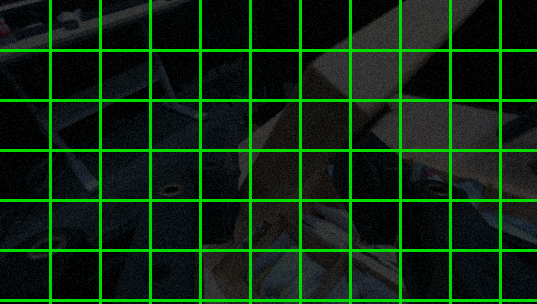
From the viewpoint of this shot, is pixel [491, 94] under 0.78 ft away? No.
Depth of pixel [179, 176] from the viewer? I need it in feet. 4.8 ft.
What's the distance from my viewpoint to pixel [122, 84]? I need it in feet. 5.9 ft.
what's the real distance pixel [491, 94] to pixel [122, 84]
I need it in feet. 6.3 ft.
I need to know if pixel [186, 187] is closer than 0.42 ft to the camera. Yes.
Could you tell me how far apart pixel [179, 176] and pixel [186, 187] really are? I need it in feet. 4.9 ft.
